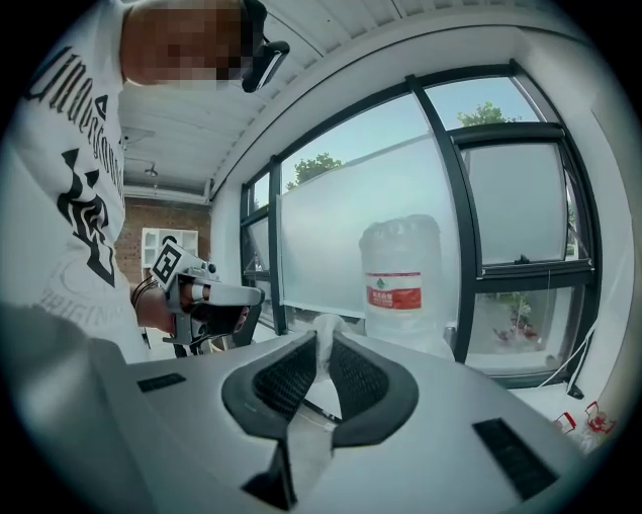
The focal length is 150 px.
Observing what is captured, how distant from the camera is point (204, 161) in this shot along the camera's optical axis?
6.005 feet

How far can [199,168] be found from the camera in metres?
1.953

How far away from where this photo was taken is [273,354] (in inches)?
2.81

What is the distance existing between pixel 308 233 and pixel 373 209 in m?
0.642

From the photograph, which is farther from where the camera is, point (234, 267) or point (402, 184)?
point (234, 267)

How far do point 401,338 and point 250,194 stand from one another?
8.878 ft

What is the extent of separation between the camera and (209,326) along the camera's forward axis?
0.699 ft

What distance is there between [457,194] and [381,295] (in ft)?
2.422

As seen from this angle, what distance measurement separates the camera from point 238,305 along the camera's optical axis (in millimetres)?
199

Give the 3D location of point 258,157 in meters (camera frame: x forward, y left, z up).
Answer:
(1.721, 0.831, 1.314)

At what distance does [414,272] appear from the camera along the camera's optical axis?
0.366 metres

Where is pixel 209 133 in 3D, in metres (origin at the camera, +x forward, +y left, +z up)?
(1.348, 1.411, 1.560)

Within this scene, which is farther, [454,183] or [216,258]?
[216,258]

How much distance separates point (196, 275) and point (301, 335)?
20.9 cm

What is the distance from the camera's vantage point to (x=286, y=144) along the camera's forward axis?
153.6 cm

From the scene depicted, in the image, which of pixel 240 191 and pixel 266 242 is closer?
pixel 266 242

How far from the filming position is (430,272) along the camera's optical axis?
36.0cm

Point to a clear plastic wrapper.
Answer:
(327,326)
